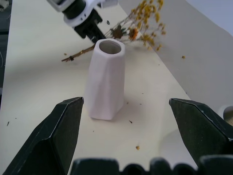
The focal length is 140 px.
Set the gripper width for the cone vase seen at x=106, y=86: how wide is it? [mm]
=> The cone vase seen at x=106, y=86 has a width of 56mm.
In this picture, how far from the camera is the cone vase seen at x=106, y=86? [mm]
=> The depth of the cone vase seen at x=106, y=86 is 214mm.
